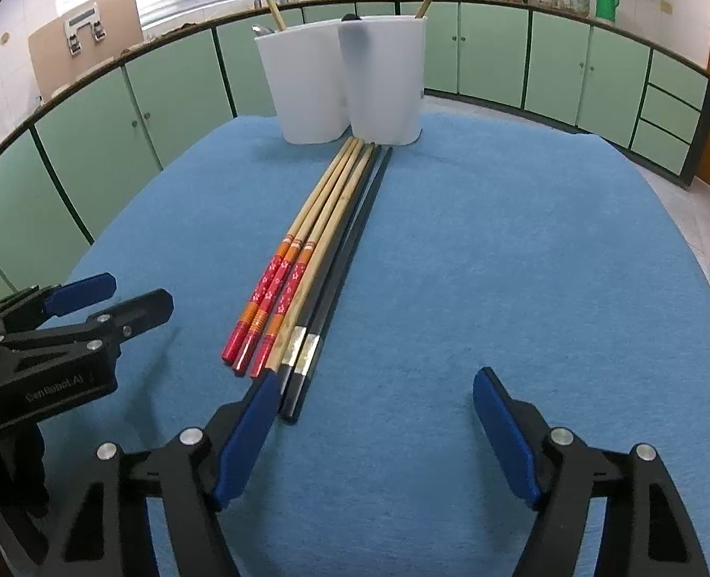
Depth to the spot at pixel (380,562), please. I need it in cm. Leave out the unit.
8.2
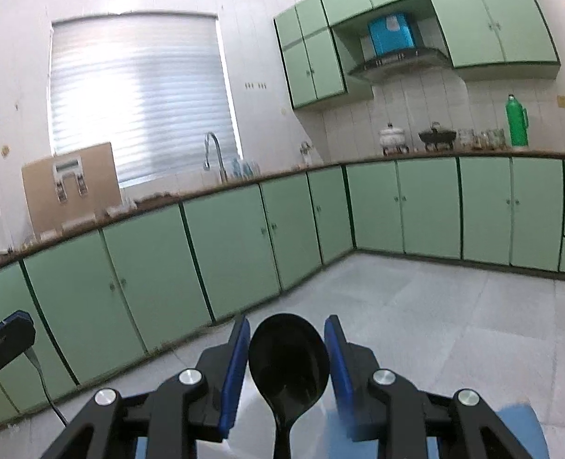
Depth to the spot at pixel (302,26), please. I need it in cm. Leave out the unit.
214.7
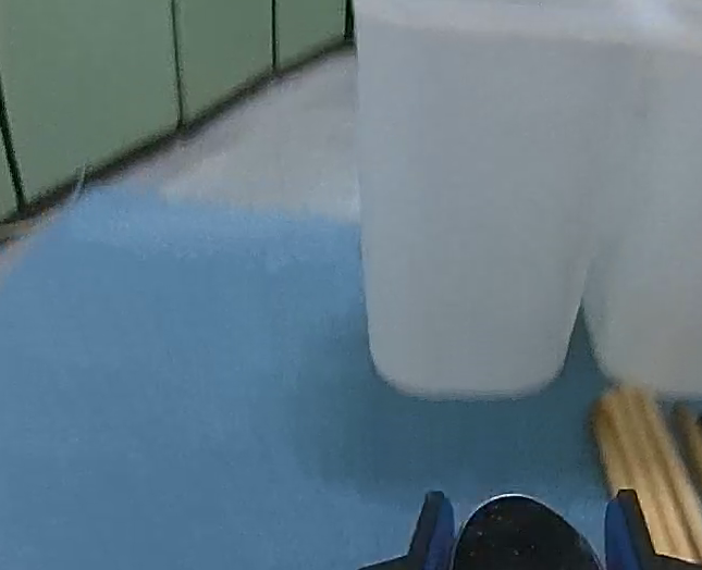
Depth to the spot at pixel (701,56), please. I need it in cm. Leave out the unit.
12.7
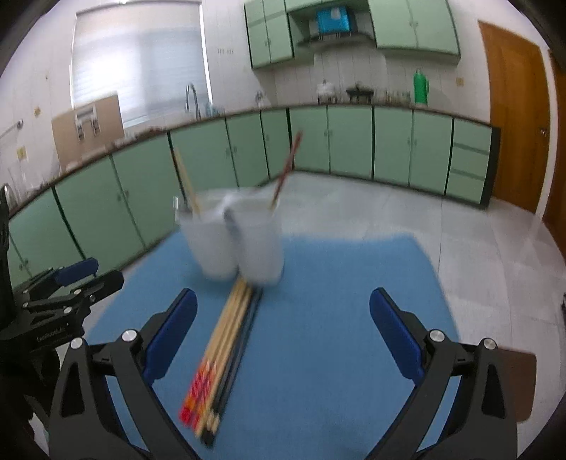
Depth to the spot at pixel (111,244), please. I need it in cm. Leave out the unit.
108.9
